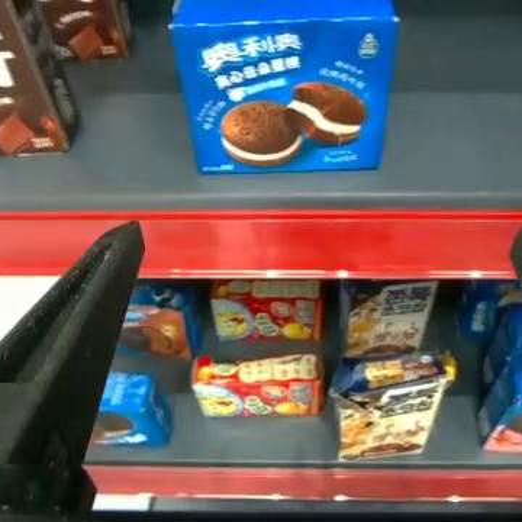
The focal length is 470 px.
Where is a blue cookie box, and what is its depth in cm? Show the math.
Position in the image: (337, 34)
Endpoints: (181, 87), (389, 87)
Span in the image = 389 - 181 = 208 px
True span ~ 10.4 cm
Depth = focal length * true span / span in the image = 470 * 10.4 / 208 = 23.5 cm
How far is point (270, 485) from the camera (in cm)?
53.9
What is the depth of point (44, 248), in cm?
26.6
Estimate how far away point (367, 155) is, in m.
0.26
